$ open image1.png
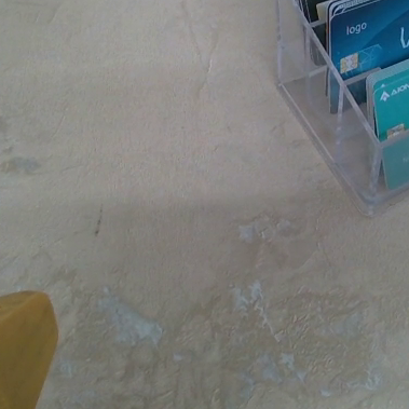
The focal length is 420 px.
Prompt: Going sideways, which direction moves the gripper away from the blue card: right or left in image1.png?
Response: left

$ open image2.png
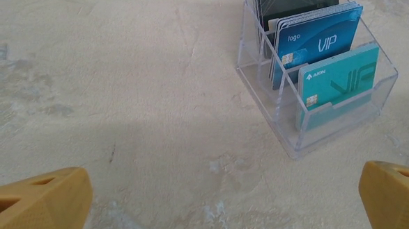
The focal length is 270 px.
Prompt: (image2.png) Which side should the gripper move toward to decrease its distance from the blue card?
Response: right

